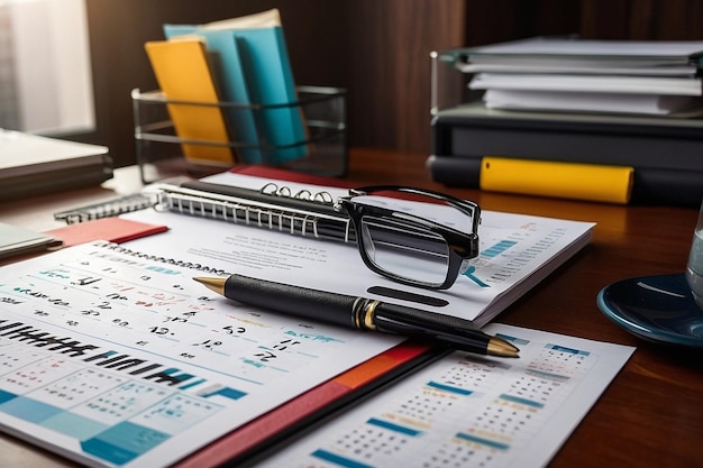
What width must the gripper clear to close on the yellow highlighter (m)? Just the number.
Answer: 0.022
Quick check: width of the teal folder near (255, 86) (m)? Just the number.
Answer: 0.050
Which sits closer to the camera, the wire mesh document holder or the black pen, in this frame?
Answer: black pen
